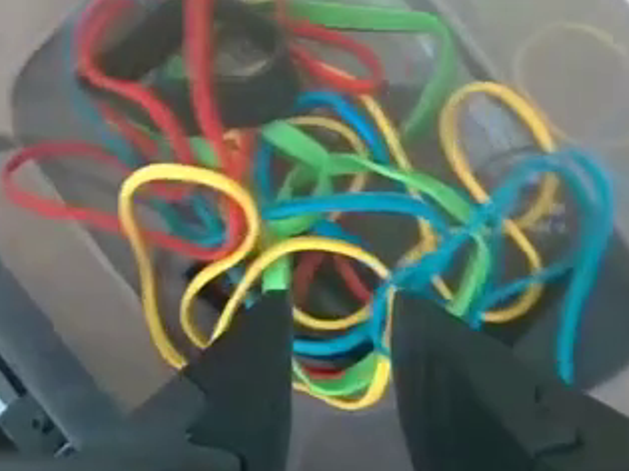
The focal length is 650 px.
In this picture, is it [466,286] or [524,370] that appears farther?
[466,286]

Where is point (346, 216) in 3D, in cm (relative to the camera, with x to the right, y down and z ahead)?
(0.8, -0.5, 16.5)

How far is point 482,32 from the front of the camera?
0.559 feet

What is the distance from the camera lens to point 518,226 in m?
0.17

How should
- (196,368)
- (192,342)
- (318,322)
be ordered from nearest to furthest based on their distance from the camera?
(196,368) → (318,322) → (192,342)

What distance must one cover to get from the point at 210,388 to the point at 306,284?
94 millimetres

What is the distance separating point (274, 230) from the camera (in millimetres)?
155

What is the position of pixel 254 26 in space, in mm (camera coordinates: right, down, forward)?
(-15, -51, 155)

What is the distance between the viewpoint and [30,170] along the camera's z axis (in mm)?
192

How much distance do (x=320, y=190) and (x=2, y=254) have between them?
0.362 ft

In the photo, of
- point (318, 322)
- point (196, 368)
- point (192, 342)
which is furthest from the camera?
point (192, 342)

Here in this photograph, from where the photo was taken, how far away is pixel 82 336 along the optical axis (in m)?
0.20

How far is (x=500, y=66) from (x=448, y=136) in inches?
0.89

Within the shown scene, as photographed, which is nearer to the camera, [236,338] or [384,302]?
[236,338]

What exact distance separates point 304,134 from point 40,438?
0.12 m

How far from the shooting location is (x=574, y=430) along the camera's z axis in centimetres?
6.3

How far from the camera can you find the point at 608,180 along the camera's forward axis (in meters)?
0.17

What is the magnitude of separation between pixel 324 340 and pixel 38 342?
100 millimetres

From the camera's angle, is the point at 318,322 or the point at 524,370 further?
the point at 318,322

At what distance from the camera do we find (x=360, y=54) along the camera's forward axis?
0.561 feet

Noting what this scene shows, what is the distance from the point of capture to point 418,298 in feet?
0.32

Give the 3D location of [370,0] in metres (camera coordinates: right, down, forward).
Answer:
(0.015, -0.063, 0.172)

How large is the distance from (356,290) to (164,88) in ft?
0.22
